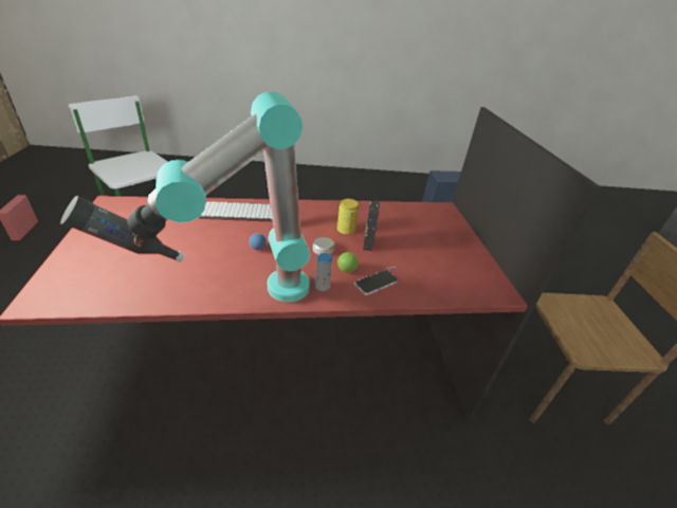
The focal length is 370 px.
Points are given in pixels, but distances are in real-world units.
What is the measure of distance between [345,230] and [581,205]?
33.22 inches

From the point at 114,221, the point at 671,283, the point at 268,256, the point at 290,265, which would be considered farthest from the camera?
the point at 671,283

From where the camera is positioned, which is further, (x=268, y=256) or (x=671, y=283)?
(x=671, y=283)

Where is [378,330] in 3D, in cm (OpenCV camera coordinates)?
(23.1, 44.6, 217.9)

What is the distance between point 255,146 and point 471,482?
5.124 feet

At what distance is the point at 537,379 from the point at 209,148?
1.99 metres

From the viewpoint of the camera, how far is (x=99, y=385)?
175.6 cm

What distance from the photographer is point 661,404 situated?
6.357 feet

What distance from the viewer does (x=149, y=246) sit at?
1014mm

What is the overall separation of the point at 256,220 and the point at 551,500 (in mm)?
1681

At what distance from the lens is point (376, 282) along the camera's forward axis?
1.36m

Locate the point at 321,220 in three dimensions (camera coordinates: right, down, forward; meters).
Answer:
(-0.078, -0.150, 1.683)

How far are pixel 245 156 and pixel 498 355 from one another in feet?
4.10

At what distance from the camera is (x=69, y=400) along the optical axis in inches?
66.39

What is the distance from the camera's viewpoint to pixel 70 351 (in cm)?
188.9

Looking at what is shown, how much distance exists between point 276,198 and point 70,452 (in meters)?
1.40

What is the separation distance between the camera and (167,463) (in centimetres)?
151.3

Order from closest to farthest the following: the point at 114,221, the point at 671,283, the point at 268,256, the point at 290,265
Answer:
the point at 114,221, the point at 290,265, the point at 268,256, the point at 671,283

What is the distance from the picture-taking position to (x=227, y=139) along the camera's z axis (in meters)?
0.89

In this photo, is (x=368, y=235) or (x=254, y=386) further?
(x=254, y=386)

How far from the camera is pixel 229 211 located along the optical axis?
5.410ft

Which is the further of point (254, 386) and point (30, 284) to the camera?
point (254, 386)

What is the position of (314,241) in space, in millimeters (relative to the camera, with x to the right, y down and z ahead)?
(-94, -48, 1486)
